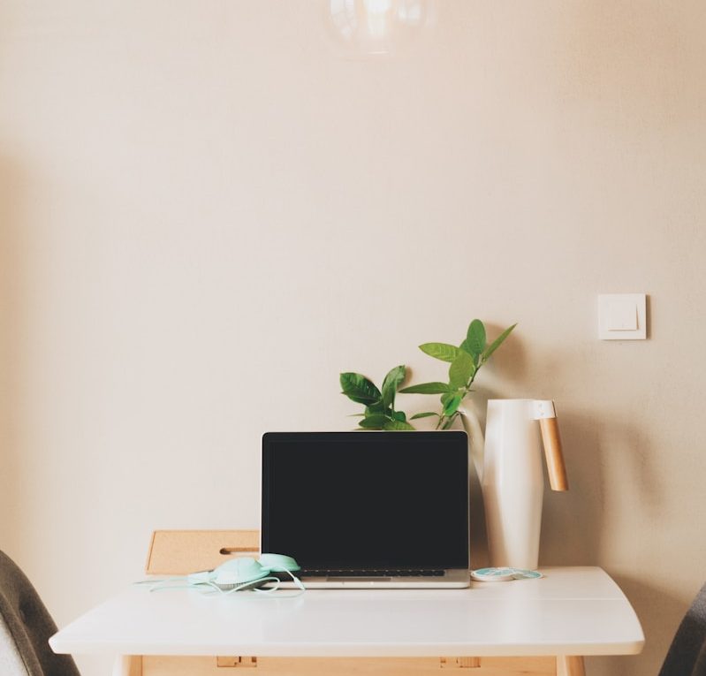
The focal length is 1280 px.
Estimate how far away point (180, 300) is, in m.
2.168
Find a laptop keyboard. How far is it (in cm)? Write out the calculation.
Location: (371, 572)
Edges: (299, 573), (444, 572)
Size in pixels = sqrt((444 - 299)**2 + (573 - 572)**2) = 145 px
True size ~ 21.8 cm
Depth = focal length * true size / size in pixels = 1280 * 21.8 / 145 = 192.4 cm
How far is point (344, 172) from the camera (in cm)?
216.2
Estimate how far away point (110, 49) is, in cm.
220.1
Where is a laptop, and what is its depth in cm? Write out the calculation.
Location: (368, 507)
Edges: (262, 491), (467, 521)
Size in pixels = sqrt((467 - 262)**2 + (521 - 491)**2) = 207 px
True size ~ 31.5 cm
Depth = focal length * true size / size in pixels = 1280 * 31.5 / 207 = 194.8 cm
